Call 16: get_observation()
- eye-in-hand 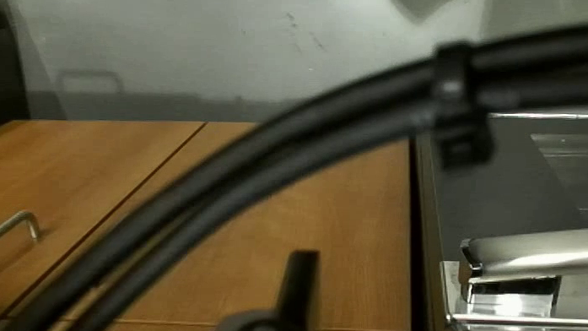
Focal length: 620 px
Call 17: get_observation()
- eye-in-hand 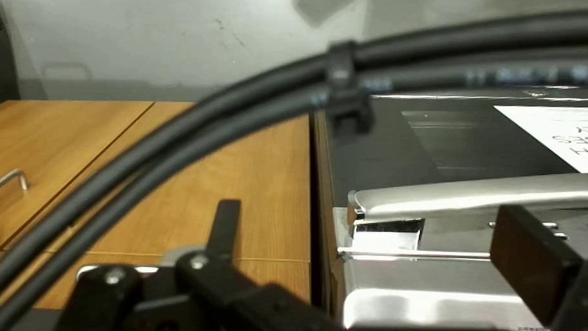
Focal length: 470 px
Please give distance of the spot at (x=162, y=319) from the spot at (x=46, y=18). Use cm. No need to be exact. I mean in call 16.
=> 92 cm
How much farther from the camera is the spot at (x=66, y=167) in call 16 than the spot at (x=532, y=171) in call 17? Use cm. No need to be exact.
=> 46 cm
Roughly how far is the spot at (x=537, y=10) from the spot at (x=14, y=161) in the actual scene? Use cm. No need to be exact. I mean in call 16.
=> 89 cm
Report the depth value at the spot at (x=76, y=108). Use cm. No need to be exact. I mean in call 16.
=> 134 cm
